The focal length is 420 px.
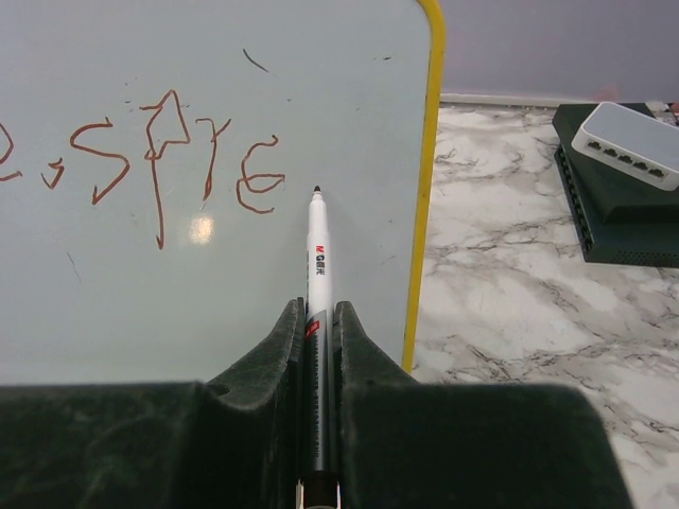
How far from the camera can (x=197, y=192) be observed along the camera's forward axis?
7.99 inches

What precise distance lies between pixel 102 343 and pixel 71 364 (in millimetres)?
33

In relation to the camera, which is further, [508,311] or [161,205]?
[508,311]

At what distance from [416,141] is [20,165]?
190 mm

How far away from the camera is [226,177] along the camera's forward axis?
0.653 feet

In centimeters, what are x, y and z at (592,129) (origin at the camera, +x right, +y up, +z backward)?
(25.1, 12.9, -41.4)

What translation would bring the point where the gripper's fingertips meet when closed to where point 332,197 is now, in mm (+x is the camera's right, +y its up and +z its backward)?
(1, 48, -51)

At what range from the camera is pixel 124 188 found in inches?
7.95

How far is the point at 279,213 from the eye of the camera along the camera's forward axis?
0.678 feet

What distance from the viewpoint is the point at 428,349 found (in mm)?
356

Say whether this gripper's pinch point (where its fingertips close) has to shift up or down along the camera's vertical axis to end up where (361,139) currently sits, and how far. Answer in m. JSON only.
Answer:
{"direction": "up", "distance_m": 0.073}

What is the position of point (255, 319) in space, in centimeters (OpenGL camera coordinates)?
(-5.0, -3.5, -23.6)

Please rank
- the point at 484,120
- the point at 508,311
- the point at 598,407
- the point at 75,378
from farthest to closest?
the point at 484,120, the point at 508,311, the point at 598,407, the point at 75,378

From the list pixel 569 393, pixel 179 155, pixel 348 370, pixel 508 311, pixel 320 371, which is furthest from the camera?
pixel 508 311

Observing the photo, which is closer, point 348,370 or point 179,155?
point 348,370

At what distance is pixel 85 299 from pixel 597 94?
2.121 feet

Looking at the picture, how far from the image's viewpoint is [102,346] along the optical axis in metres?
0.257

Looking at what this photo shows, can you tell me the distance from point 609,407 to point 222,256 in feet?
1.046

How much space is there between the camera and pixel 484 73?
555 millimetres

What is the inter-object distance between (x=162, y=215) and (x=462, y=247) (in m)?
0.299

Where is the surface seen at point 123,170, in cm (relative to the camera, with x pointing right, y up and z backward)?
(-10.5, 4.2, -19.8)

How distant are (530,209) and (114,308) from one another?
40.5cm

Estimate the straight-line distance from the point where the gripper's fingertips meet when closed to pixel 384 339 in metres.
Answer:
0.110

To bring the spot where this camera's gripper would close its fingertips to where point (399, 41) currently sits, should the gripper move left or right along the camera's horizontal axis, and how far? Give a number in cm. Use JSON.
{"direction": "right", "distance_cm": 2.9}

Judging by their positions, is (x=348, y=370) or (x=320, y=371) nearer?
(x=348, y=370)

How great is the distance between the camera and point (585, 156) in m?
0.428

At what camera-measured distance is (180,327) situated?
0.241 meters
